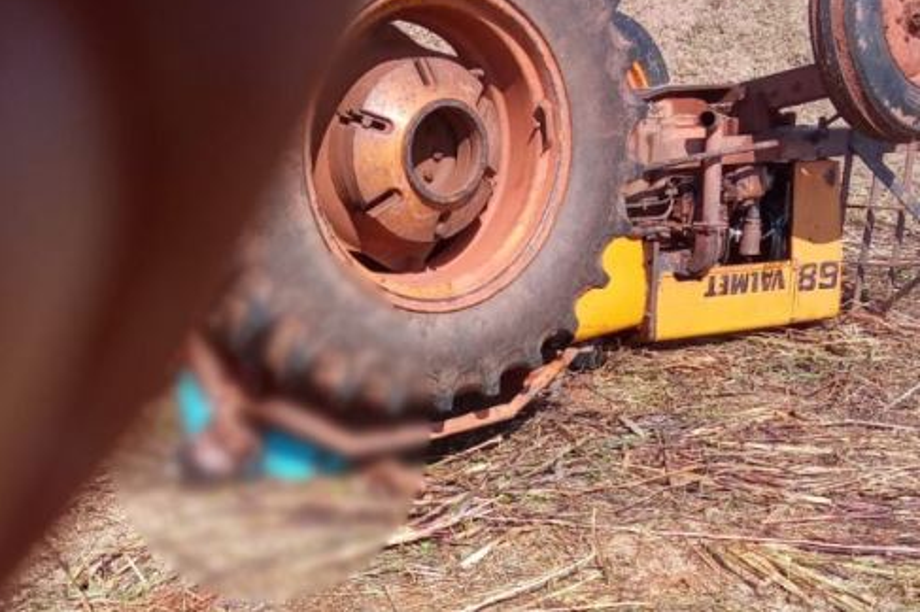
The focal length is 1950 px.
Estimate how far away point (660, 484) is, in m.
5.039
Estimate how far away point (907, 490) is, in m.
5.136
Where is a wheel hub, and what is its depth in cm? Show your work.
Pixel: (412, 157)
Opposite edges: (380, 265), (442, 57)
Span in pixels = sqrt((442 - 380)^2 + (265 - 57)^2) = 217 px
Real span ≈ 49.6 cm
Distance = focal length * real span / span in pixels = 1950 * 49.6 / 217 = 445.7 cm
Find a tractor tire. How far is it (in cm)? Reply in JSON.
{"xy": [569, 136], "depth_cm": 467.8}
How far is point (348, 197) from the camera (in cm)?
444.5
